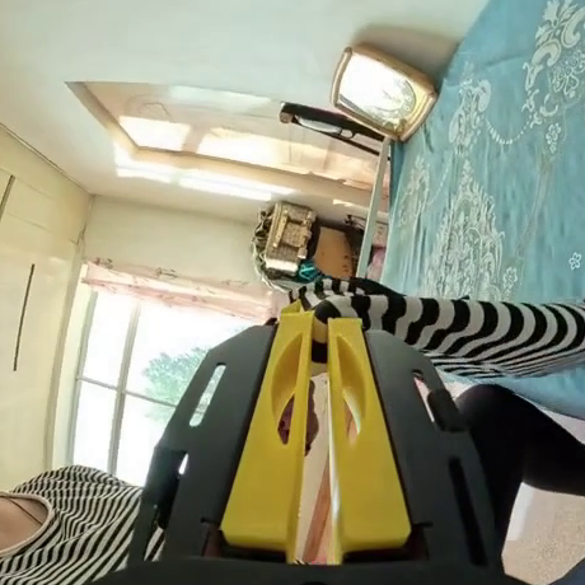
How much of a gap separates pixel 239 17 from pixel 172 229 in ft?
9.174

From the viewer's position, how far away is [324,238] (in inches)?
119.51

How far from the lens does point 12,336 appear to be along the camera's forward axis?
9.411 ft

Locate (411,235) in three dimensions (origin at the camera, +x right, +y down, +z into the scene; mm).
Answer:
(405, -199, 1177)

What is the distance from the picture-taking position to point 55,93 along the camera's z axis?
1718mm

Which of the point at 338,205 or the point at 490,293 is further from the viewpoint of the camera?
the point at 338,205

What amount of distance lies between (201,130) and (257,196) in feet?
2.831

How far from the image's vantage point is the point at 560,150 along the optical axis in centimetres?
44.9

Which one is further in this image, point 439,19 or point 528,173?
point 439,19

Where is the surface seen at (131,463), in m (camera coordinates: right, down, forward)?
(-1.994, 2.024, 3.787)

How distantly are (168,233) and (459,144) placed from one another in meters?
3.300

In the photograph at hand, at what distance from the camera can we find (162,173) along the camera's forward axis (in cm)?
284.0

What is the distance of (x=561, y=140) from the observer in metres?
0.448

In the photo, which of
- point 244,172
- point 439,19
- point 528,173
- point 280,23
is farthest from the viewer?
point 244,172

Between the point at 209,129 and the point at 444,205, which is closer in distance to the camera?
the point at 444,205

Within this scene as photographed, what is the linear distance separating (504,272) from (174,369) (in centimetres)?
378.3

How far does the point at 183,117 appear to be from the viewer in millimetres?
2083

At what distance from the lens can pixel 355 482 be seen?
65mm

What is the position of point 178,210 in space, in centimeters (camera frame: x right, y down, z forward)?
(-121.4, -88.0, 367.1)

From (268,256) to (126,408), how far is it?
8.500 feet

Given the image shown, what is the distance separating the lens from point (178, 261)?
11.964 feet

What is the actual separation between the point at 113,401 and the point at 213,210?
2502mm

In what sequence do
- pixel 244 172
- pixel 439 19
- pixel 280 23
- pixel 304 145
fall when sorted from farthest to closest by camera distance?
pixel 244 172 > pixel 304 145 > pixel 280 23 > pixel 439 19
